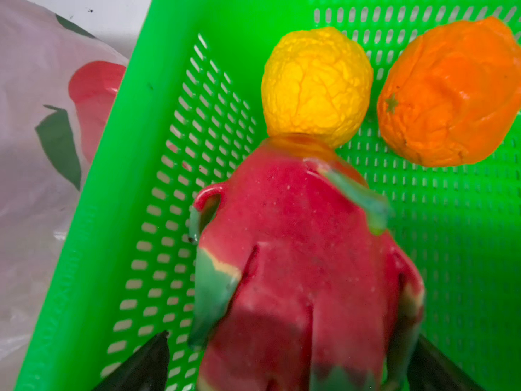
**Which edge of the image, right or left, should be trimmed inward to remove the small yellow ball located at (316, 84) while keeping the small orange ball located at (456, 92)?
A. left
B. right**
A

**Seen from the camera, does reaching the small orange ball located at (456, 92) from its left put the hand between the small yellow ball located at (316, 84) and the small orange ball located at (456, 92)?
A. yes
B. no**
A

